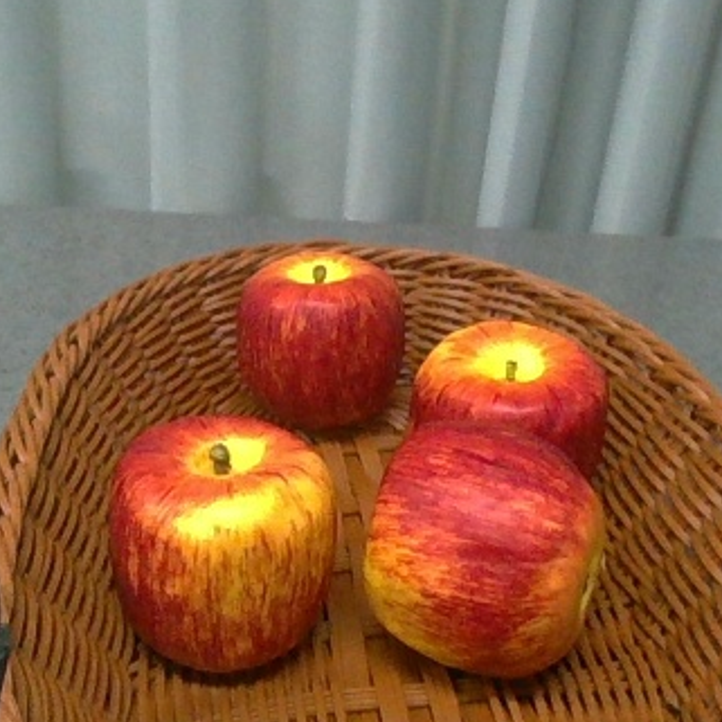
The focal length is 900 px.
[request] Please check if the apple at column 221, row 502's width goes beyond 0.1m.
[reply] no
